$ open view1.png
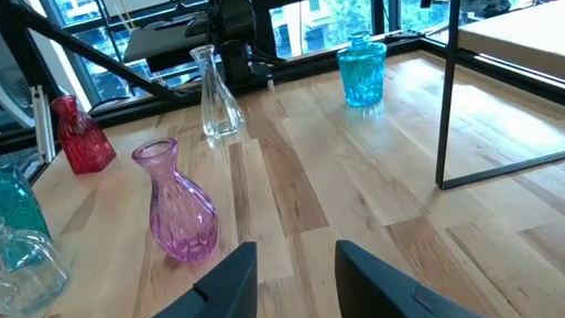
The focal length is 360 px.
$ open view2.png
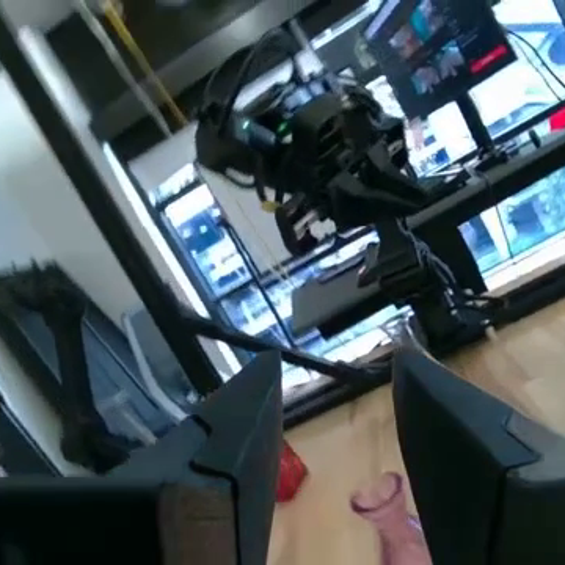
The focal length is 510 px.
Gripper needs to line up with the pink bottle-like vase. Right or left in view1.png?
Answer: Left
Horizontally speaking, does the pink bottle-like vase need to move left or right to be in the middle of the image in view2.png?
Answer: Left
